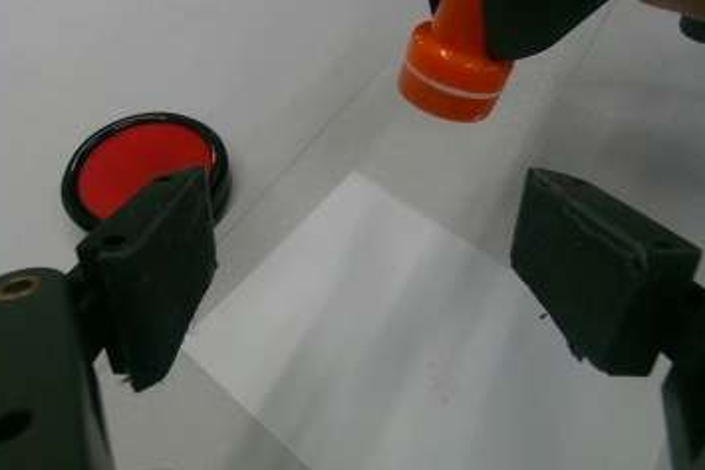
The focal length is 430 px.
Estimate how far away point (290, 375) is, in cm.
15.1
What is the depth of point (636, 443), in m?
0.141
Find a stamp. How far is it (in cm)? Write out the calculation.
Location: (453, 74)
Endpoints: (412, 34), (504, 80)
Apparent size = sqrt((504 - 412)^2 + (80 - 34)^2) = 103 px
Physical size ≈ 2.3 cm
Distance from the camera = focal length * physical size / apparent size = 430 * 2.3 / 103 = 9.6 cm
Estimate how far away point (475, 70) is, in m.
0.092
